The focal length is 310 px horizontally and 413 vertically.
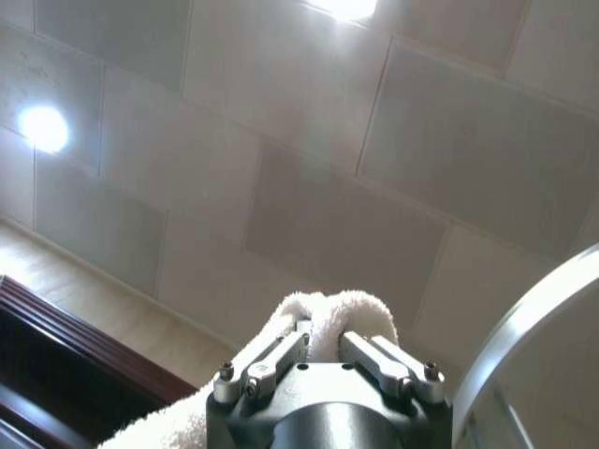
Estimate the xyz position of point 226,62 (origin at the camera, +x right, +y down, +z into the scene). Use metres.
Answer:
(-0.235, -0.393, 0.954)

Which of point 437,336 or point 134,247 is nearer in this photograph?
point 437,336

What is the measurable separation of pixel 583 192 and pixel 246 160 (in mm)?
949

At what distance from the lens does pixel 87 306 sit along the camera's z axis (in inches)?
42.24

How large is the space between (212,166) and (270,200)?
0.215 m

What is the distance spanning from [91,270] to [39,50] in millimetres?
622

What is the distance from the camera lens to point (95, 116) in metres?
1.092

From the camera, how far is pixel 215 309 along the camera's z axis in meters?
1.122

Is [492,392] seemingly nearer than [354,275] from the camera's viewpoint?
Yes

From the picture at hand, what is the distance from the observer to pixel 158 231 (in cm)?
111.8

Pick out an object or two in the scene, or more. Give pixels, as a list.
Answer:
- white fluffy towel [327, 313]

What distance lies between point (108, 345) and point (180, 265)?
0.292m

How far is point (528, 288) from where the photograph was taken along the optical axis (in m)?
0.863

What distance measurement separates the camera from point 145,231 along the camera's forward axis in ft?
3.710

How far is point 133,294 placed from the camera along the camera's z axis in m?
1.182

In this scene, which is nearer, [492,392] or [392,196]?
[492,392]

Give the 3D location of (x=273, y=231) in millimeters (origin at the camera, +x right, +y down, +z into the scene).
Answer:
(-92, 5, 1018)

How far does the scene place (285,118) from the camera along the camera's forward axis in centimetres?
94.4
